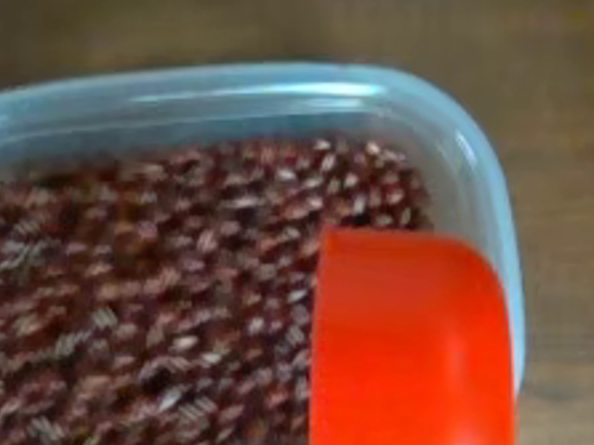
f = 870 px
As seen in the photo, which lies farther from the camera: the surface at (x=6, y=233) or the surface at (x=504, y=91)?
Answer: surface at (x=504, y=91)
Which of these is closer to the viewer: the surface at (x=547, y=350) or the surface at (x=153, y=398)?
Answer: surface at (x=153, y=398)
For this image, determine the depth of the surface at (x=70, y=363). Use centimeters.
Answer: 23.8
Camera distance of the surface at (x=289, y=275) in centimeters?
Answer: 25.0
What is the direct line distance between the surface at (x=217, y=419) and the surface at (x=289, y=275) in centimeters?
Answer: 4.6
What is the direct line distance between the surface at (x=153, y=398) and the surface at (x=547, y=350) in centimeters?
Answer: 15.5
